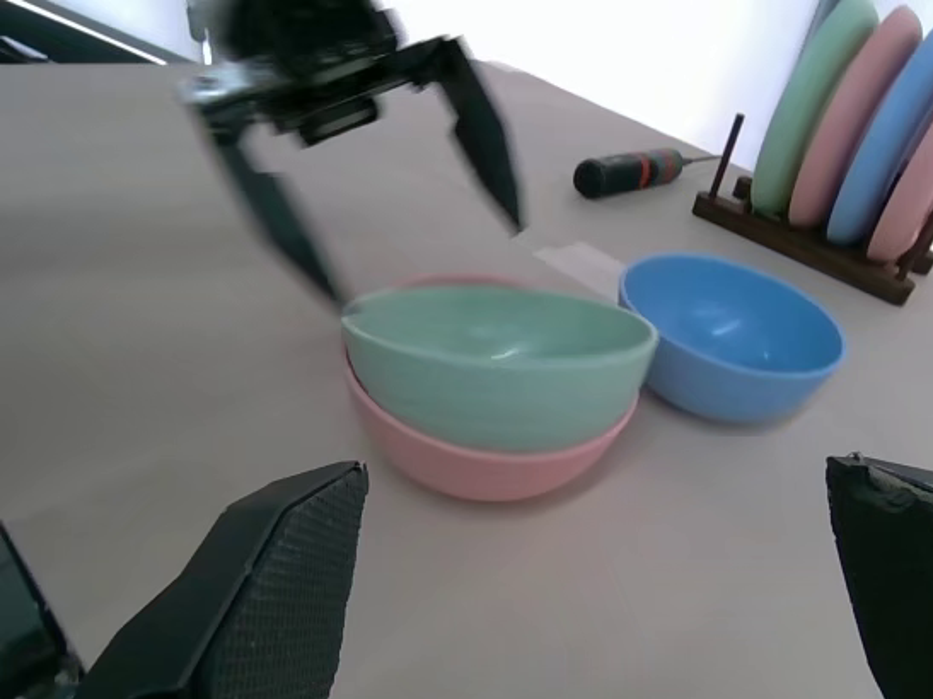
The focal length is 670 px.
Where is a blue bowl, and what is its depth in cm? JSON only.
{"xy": [735, 338], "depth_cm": 43.1}
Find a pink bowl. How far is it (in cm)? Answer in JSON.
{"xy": [488, 462], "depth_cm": 26.5}
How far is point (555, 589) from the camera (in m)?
0.267
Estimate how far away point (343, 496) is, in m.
0.091
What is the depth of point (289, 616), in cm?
7.2
